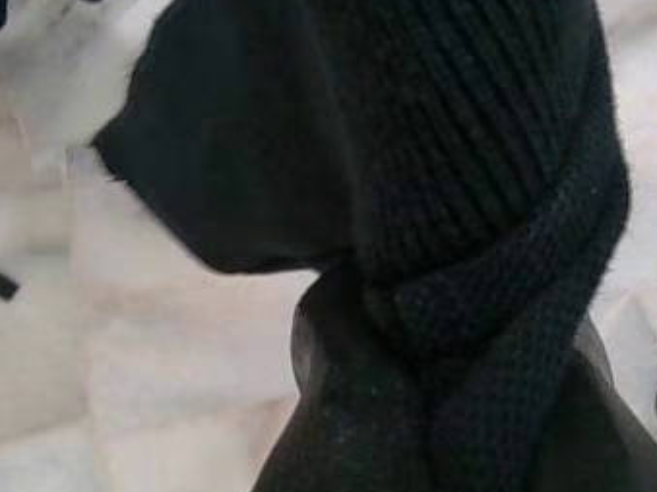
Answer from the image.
please estimate depth for the spot at (409, 241)
Tell me briefly.
It's 2.5 inches away.

What is the depth value of the spot at (76, 308)? Tell me briefly.
33.9 inches from the camera.

What's the depth to the spot at (450, 318)? Tell me briefly.
Roughly 2.5 inches from the viewpoint.

Which sits in front relative to the camera, the spot at (66, 419) or the spot at (495, 370)? Tell me briefly.
The spot at (495, 370), it seems.

Distance of the spot at (66, 419) relative to the spot at (450, 318)? Tell me briefly.
Estimated: 32.2 inches.

Depth of the spot at (12, 177) from the viewer? Tell me briefly.
Maybe 36.6 inches.

Say the depth of the spot at (219, 343). Tell me briefly.
It's roughly 32.4 inches from the lens.

